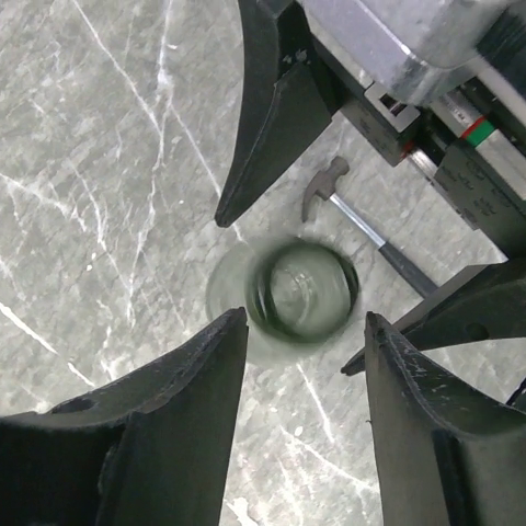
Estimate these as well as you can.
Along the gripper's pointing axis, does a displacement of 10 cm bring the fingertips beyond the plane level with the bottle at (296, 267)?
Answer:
No.
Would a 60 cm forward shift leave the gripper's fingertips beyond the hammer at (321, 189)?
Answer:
Yes.
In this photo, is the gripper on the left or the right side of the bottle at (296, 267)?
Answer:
right
